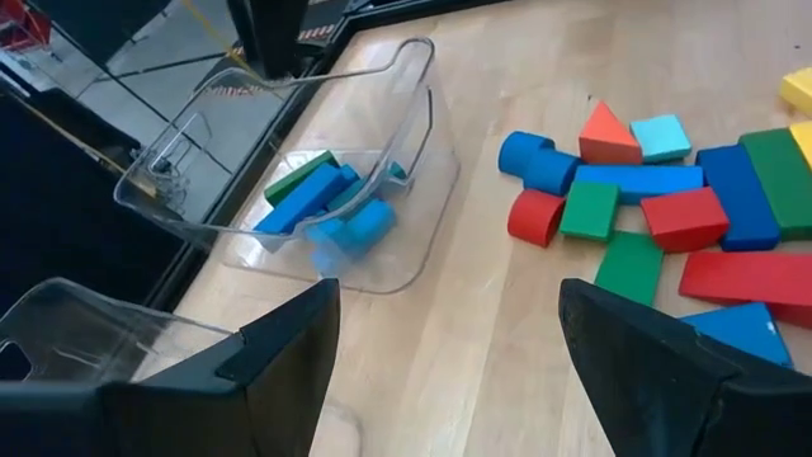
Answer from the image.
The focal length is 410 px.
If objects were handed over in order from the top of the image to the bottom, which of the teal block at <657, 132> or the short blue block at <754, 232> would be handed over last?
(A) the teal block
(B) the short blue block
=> B
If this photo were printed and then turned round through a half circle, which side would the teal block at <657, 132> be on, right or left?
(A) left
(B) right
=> A
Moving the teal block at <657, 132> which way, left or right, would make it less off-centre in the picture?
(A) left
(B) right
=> A
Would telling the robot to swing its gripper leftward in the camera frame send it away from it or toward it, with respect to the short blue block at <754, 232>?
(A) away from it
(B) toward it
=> A
